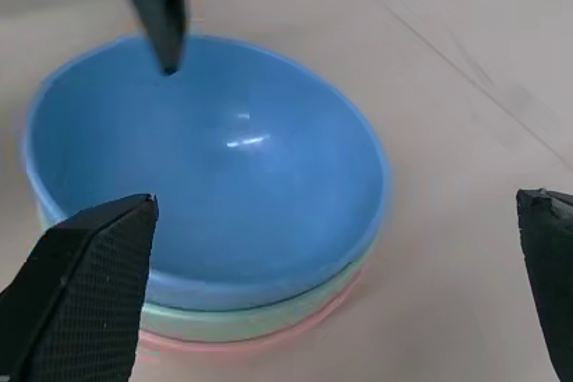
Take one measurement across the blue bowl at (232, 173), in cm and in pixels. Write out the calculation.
Physical size: about 13.1 cm
Endpoints: (26, 170), (389, 177)
Size in the image = sqrt((389 - 26)^2 + (177 - 170)^2) = 363 px
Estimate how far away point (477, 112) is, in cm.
34.6
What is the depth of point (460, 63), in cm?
37.5
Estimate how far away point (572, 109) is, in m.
0.36
